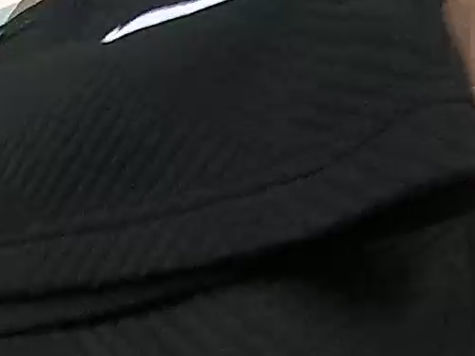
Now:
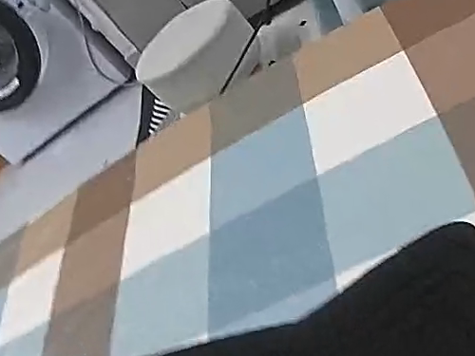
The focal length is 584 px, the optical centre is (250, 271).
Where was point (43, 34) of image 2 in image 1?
out of view
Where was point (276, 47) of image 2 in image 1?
out of view
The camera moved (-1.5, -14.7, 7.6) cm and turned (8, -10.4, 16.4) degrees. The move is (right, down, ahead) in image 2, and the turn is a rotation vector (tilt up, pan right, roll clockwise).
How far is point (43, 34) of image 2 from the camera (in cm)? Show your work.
In image 1: out of view, so can't triangulate
Depth by eye: about 191.1 cm
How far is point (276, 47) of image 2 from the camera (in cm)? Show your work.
In image 1: out of view, so can't triangulate
Depth by eye: about 149.0 cm
